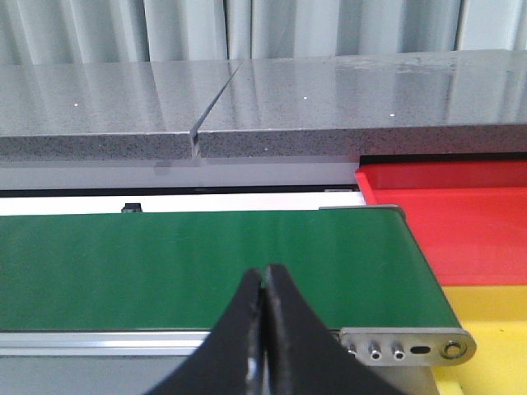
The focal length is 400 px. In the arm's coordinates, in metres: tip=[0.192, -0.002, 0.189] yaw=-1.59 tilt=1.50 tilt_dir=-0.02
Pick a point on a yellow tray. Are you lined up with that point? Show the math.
Yellow tray: pixel (494, 312)
Where the gripper would land if lowered vertically: below the image
Gap right in the image: about 0.177 m
Gap up in the image: about 0.171 m
Image right, in the arm's axes = (cos(yaw), sin(yaw)) = (cos(-1.59), sin(-1.59)) = (-0.019, -1.000)
Image up, in the arm's axes = (-sin(yaw), cos(yaw)) = (1.000, -0.019)
Move = gap right * image right + gap up * image up = 0.177 * (-0.019, -1.000) + 0.171 * (1.000, -0.019) = (0.168, -0.180) m
Target = tip + move = (0.192, -0.002) + (0.168, -0.180) = (0.360, -0.182) m
Length of the move = sqrt(0.168^2 + (-0.180)^2) = 0.246 m
Lined up (within 0.02 m)? 0.246 >= 0.02, so no
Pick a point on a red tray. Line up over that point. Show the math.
Red tray: pixel (444, 215)
Where the gripper would land if lowered vertically: below the image
Gap right in the image: about 0.206 m
Gap up in the image: about 0.344 m
Image right, in the arm's axes = (cos(yaw), sin(yaw)) = (cos(-1.59), sin(-1.59)) = (-0.019, -1.000)
Image up, in the arm's axes = (-sin(yaw), cos(yaw)) = (1.000, -0.019)
Move = gap right * image right + gap up * image up = 0.206 * (-0.019, -1.000) + 0.344 * (1.000, -0.019) = (0.340, -0.213) m
Target = tip + move = (0.192, -0.002) + (0.340, -0.213) = (0.532, -0.215) m
Length of the move = sqrt(0.340^2 + (-0.213)^2) = 0.401 m
Lined up already (within 0.02 m)? 0.401 >= 0.02, so no
